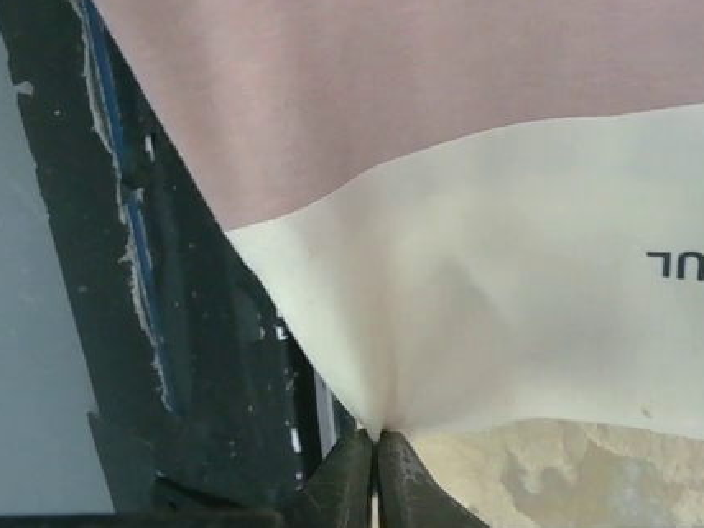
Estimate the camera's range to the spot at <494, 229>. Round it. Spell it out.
sixteen centimetres
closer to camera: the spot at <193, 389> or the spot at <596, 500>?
the spot at <596, 500>
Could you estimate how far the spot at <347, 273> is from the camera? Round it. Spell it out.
seventeen centimetres
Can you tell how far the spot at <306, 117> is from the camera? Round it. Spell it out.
sixteen centimetres
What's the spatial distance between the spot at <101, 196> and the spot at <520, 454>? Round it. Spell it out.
sixteen centimetres
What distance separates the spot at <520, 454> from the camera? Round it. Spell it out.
nineteen centimetres
